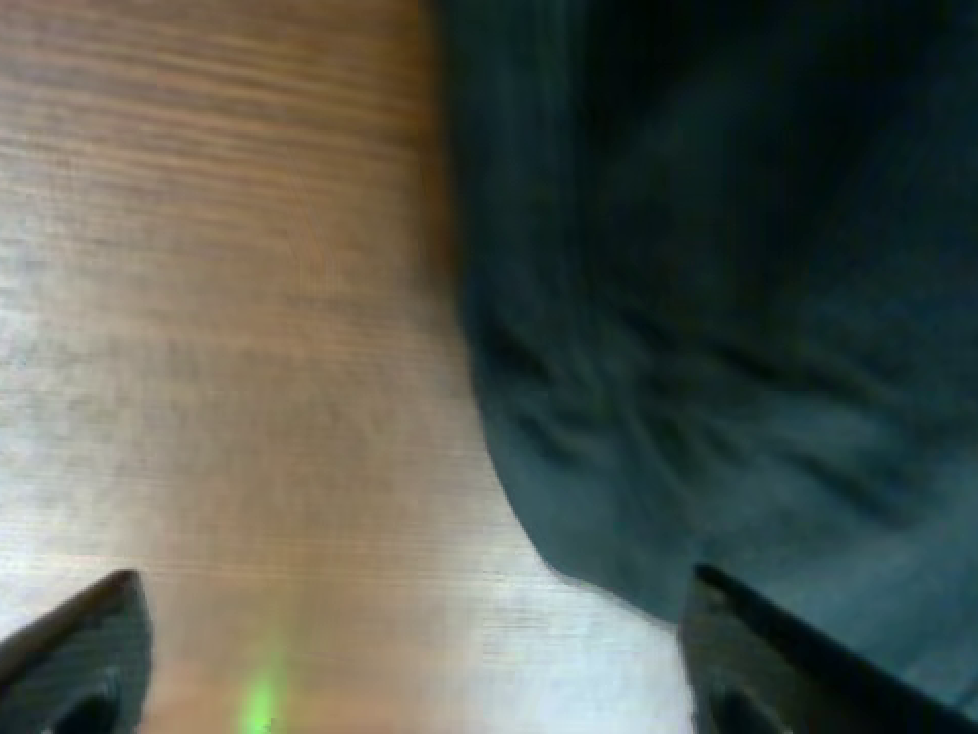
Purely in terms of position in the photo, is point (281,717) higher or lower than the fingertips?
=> lower
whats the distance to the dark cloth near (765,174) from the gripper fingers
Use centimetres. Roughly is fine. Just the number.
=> 8
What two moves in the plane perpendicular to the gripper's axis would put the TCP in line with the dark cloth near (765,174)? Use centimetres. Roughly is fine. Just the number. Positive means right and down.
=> (5, -5)
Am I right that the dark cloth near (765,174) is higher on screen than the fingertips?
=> yes
